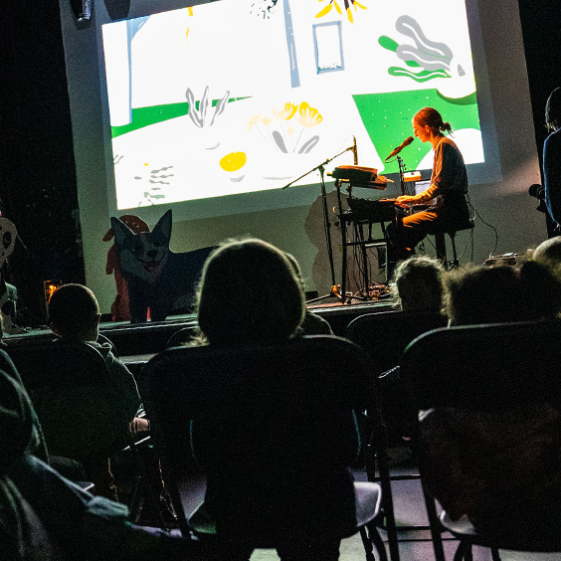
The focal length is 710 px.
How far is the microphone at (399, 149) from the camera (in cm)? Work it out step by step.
Opposite edges: (385, 160), (413, 136)
True size parallel to the image plane ≈ 31.2 cm
Apparent size = √((413 − 385)² + (160 − 136)²) = 37 px
Distance from the camera = focal length × true size / apparent size = 710 × 31.2 / 37 = 598.7 cm
